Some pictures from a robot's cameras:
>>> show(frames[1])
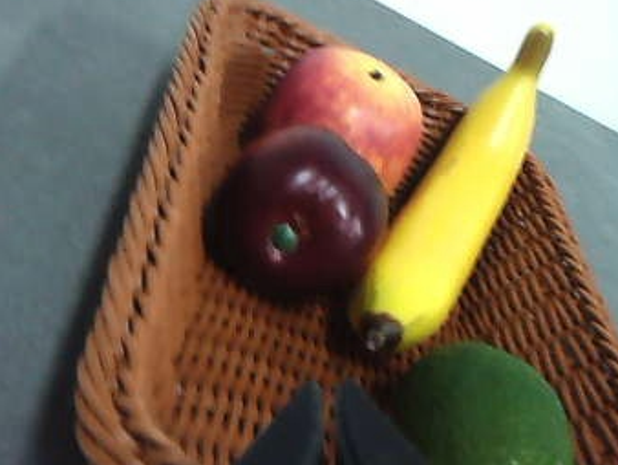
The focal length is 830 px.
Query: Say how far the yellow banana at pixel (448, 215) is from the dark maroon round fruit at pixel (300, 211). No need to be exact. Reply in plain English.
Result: approx 0.08 metres
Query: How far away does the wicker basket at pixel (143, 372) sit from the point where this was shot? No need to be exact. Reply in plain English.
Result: That's 0.19 metres.
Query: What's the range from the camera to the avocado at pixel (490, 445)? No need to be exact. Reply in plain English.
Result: Looks like 0.24 metres.
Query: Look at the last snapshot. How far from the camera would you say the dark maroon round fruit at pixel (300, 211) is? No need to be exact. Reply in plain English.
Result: It's roughly 0.29 metres from the lens.
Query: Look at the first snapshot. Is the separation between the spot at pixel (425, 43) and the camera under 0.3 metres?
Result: no
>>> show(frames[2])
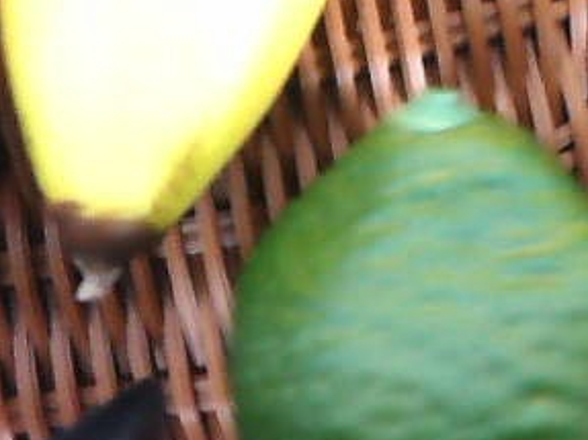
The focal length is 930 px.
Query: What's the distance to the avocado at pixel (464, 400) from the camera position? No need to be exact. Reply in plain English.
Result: It's about 0.09 metres away.
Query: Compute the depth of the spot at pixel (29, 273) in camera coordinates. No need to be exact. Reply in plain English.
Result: 0.15 metres, roughly.
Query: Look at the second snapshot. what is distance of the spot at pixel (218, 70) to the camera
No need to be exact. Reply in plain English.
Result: Approximately 0.10 metres.
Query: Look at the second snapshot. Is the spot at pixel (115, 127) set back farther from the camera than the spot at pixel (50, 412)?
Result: no
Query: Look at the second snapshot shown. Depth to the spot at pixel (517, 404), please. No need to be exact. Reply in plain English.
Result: Around 0.09 metres.
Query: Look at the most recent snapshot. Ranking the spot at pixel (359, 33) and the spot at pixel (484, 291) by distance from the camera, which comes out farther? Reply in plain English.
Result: The spot at pixel (359, 33), by depth.
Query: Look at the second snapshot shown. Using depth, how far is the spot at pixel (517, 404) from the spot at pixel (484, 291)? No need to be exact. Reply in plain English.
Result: It comes to 0.01 metres.
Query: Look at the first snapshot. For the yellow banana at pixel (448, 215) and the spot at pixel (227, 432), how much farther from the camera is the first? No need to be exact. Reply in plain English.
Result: Close to 0.08 metres.
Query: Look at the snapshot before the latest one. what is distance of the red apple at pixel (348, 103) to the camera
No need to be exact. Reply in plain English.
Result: Approximately 0.34 metres.
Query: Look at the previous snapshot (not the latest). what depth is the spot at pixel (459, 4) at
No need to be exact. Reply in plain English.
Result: I'd estimate 0.72 metres.
